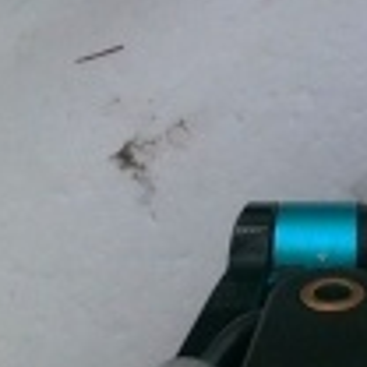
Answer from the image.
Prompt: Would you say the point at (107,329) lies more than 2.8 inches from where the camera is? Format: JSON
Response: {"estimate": true}

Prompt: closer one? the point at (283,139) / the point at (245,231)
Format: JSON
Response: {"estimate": "point at (245,231)"}

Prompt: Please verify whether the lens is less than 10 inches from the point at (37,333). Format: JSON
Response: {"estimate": true}

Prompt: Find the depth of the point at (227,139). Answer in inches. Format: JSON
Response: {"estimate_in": 5.0}

